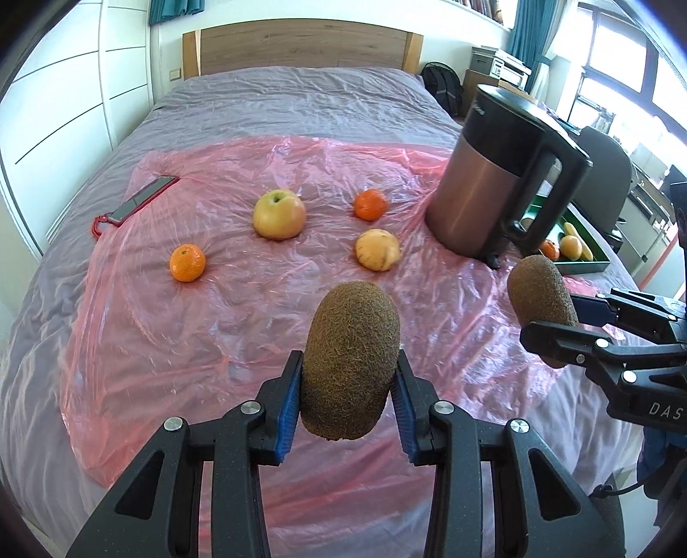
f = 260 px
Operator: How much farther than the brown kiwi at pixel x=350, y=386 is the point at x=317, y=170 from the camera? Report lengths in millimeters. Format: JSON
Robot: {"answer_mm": 321}
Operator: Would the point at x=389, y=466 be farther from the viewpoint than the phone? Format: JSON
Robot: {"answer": false}
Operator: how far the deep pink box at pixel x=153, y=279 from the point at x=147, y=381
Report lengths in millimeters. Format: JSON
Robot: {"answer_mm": null}
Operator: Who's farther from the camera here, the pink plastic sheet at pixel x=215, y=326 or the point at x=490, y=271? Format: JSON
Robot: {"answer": "point at x=490, y=271"}
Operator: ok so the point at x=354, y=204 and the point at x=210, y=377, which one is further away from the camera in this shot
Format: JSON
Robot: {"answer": "point at x=354, y=204"}
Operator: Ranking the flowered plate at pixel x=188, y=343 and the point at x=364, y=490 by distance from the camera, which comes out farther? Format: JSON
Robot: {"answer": null}
